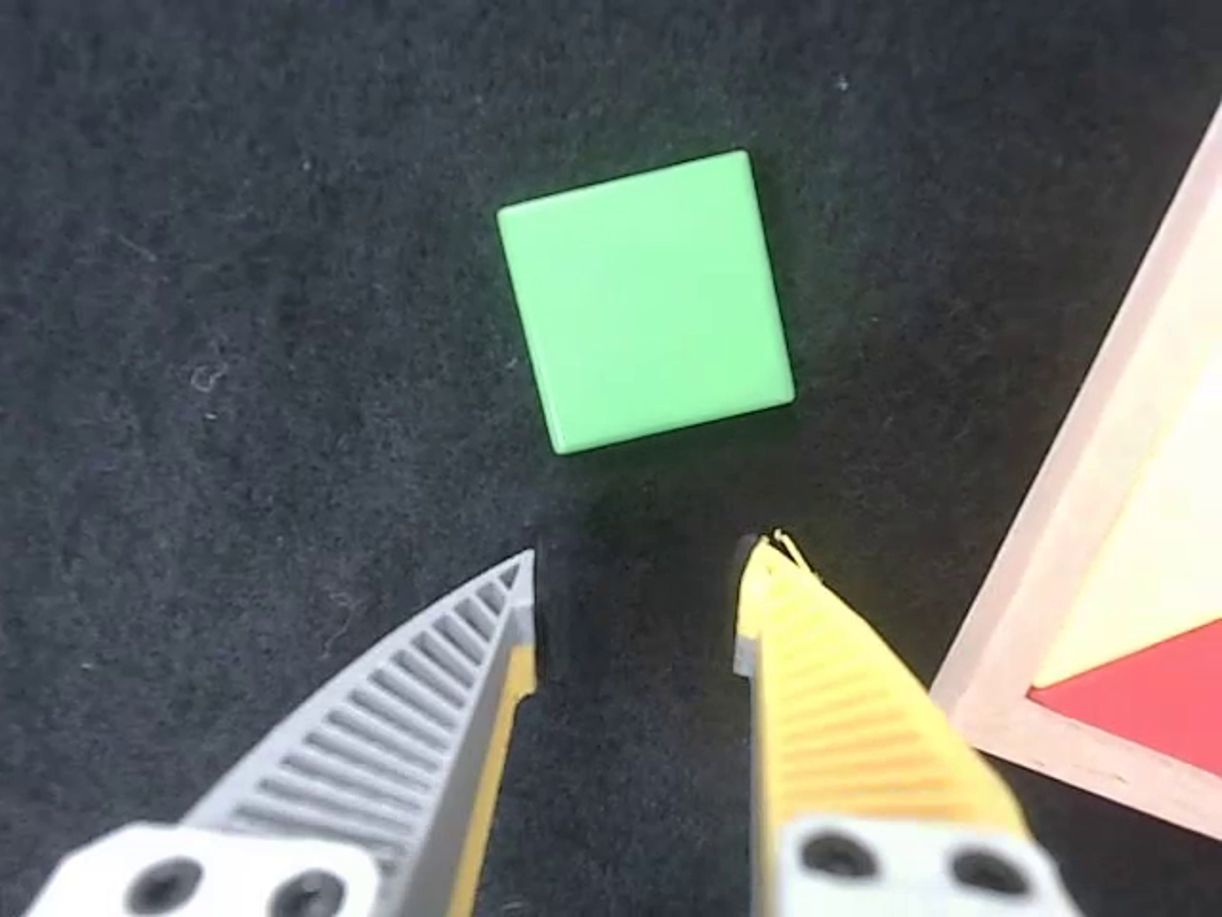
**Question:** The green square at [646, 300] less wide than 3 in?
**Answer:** yep

